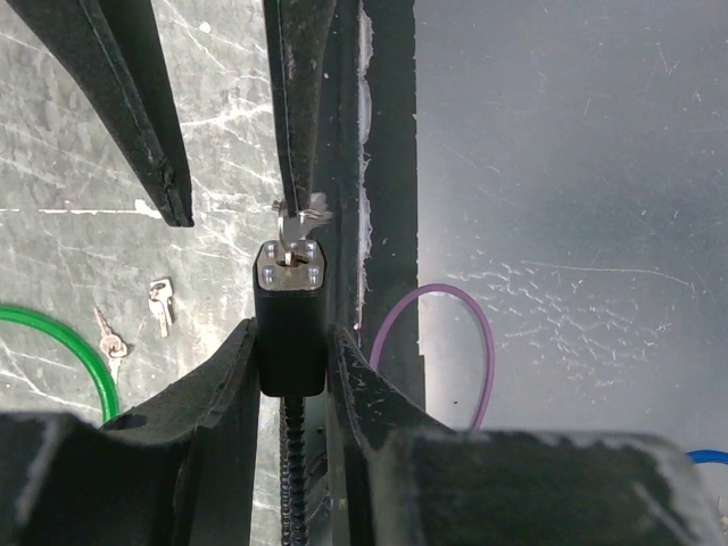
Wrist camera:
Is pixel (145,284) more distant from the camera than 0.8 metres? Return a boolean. false
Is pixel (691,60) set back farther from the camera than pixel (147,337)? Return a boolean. true
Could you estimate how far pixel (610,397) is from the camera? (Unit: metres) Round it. 0.52 metres
